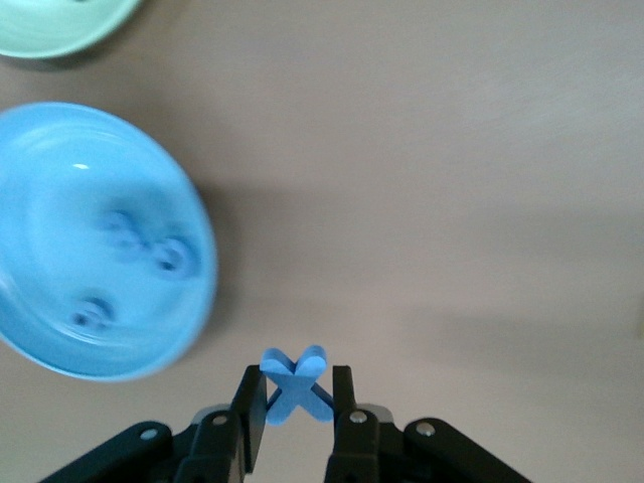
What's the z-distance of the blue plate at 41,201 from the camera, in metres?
0.286 m
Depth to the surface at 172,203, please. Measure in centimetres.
27.3 cm
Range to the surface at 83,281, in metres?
0.294 m
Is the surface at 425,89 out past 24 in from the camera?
no
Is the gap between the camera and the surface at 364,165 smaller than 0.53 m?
yes
